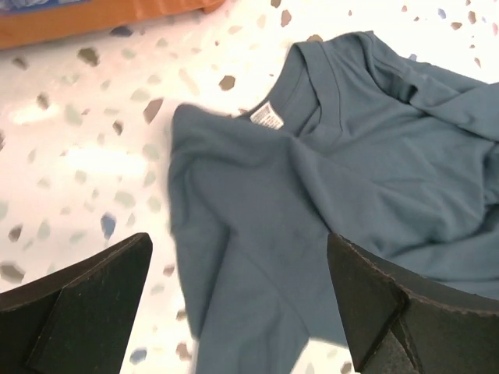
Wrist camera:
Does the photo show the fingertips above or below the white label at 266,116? below
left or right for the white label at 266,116 right
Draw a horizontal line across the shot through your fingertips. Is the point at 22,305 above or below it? below
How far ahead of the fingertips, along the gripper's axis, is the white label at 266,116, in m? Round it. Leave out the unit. 0.19
